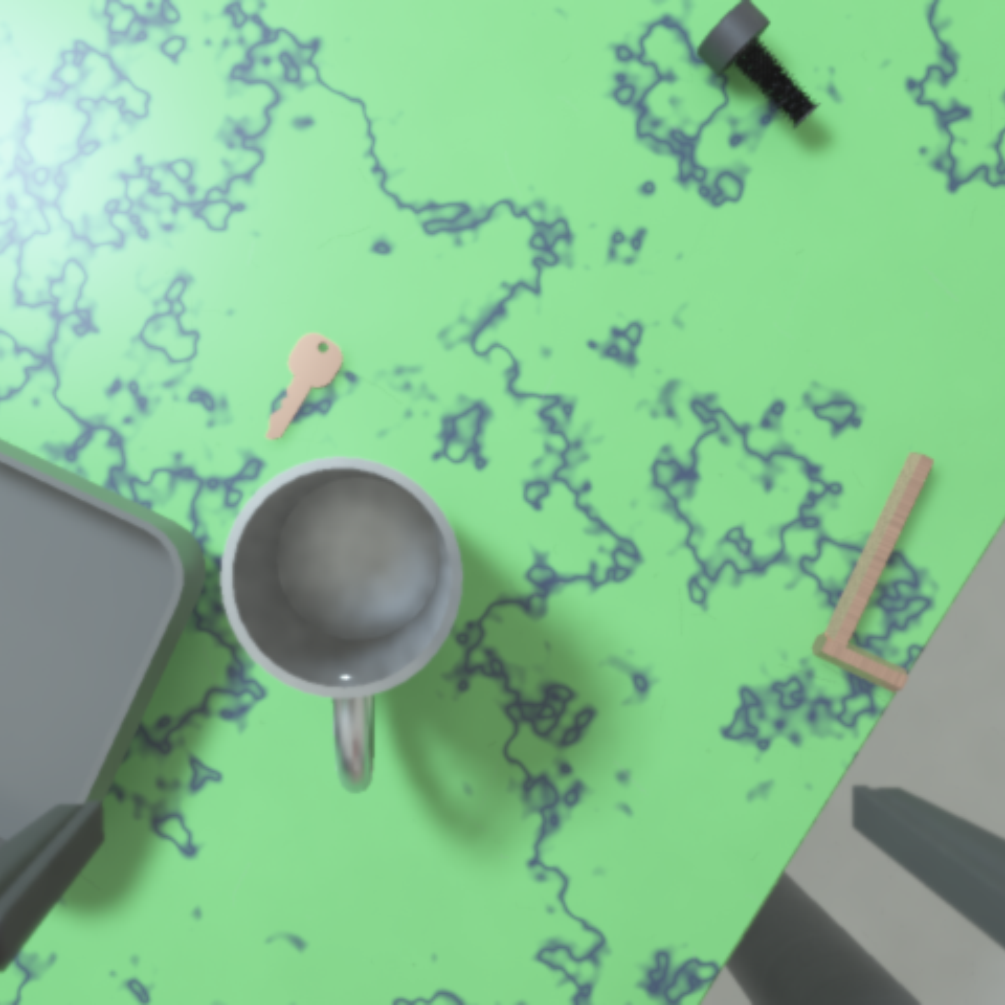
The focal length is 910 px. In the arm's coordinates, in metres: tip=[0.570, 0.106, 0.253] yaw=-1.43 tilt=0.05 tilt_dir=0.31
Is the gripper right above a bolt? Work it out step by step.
Bolt: pixel (754, 59)
Where the gripper would land: (431, 624)
Error right in the image: about 0.118 m
Error up in the image: about 0.195 m
Image right, in the arm's axes = (cos(yaw), sin(yaw)) = (cos(-1.43), sin(-1.43)) = (0.140, -0.990)
Image up, in the arm's axes = (-sin(yaw), cos(yaw)) = (0.990, 0.140)
Move = error right * image right + error up * image up = 0.118 * (0.140, -0.990) + 0.195 * (0.990, 0.140) = (0.210, -0.090) m
New position = tip + move = (0.570, 0.106) + (0.210, -0.090) = (0.780, 0.016) m
Length of the move = sqrt(0.210^2 + (-0.090)^2) = 0.228 m
Lined up (within 0.02 m)? 0.228 >= 0.02, so no
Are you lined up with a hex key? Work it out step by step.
Hex key: pixel (867, 578)
Where the gripper would land: (431, 624)
Error right in the image: about 0.154 m
Error up in the image: about 0.013 m
Image right, in the arm's axes = (cos(yaw), sin(yaw)) = (cos(-1.43), sin(-1.43)) = (0.140, -0.990)
Image up, in the arm's axes = (-sin(yaw), cos(yaw)) = (0.990, 0.140)
Move = error right * image right + error up * image up = 0.154 * (0.140, -0.990) + 0.013 * (0.990, 0.140) = (0.034, -0.151) m
New position = tip + move = (0.570, 0.106) + (0.034, -0.151) = (0.604, -0.045) m
Length of the move = sqrt(0.034^2 + (-0.151)^2) = 0.155 m
Lined up (within 0.02 m)? 0.155 >= 0.02, so no
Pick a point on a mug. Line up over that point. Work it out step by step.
Mug: pixel (342, 589)
Where the gripper would land: (431, 624)
Error right in the image: about -0.032 m
Error up in the image: about 0.014 m
Image right, in the arm's axes = (cos(yaw), sin(yaw)) = (cos(-1.43), sin(-1.43)) = (0.140, -0.990)
Image up, in the arm's axes = (-sin(yaw), cos(yaw)) = (0.990, 0.140)
Move = error right * image right + error up * image up = -0.032 * (0.140, -0.990) + 0.014 * (0.990, 0.140) = (0.009, 0.034) m
New position = tip + move = (0.570, 0.106) + (0.009, 0.034) = (0.579, 0.140) m
Length of the move = sqrt(0.009^2 + 0.034^2) = 0.035 m
Already lined up (within 0.02 m)? 0.035 >= 0.02, so no
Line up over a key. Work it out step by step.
Key: pixel (304, 377)
Where the gripper would land: (431, 624)
Error right in the image: about -0.044 m
Error up in the image: about 0.091 m
Image right, in the arm's axes = (cos(yaw), sin(yaw)) = (cos(-1.43), sin(-1.43)) = (0.140, -0.990)
Image up, in the arm's axes = (-sin(yaw), cos(yaw)) = (0.990, 0.140)
Move = error right * image right + error up * image up = -0.044 * (0.140, -0.990) + 0.091 * (0.990, 0.140) = (0.084, 0.056) m
New position = tip + move = (0.570, 0.106) + (0.084, 0.056) = (0.654, 0.162) m
Length of the move = sqrt(0.084^2 + 0.056^2) = 0.101 m
Already lined up (within 0.02 m)? 0.101 >= 0.02, so no
